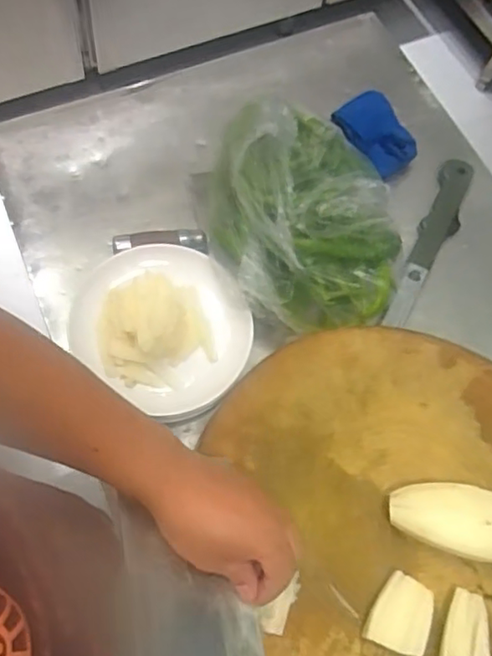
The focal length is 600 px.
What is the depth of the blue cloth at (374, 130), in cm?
77.3
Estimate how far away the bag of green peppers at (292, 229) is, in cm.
67.5
